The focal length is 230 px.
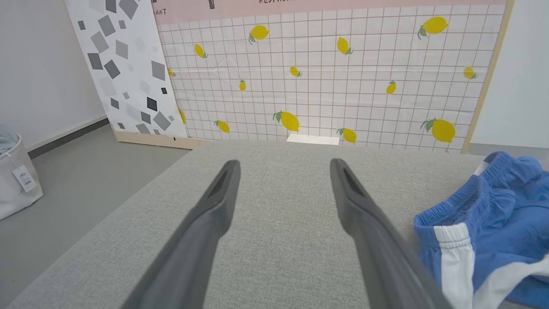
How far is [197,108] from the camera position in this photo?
1.131 meters

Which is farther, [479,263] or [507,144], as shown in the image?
[507,144]

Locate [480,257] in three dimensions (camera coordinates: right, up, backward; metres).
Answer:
(0.172, -0.087, -0.181)

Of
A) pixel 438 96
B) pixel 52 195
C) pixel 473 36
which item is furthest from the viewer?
pixel 52 195

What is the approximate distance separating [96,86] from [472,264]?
5.504 feet

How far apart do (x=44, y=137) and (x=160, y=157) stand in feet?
2.966

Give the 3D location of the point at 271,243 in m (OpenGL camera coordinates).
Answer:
(-0.003, -0.102, -0.261)

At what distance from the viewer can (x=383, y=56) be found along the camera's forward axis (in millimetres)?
778

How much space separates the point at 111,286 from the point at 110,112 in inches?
57.16

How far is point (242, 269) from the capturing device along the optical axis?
23.8 cm

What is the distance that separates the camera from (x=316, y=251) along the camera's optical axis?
246 millimetres

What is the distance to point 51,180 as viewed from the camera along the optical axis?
115.4 cm

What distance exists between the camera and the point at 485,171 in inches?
9.57

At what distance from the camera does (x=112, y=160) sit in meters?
1.294

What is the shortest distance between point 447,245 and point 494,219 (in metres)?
0.083

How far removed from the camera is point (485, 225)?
0.695ft

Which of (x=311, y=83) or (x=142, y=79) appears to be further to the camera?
(x=142, y=79)
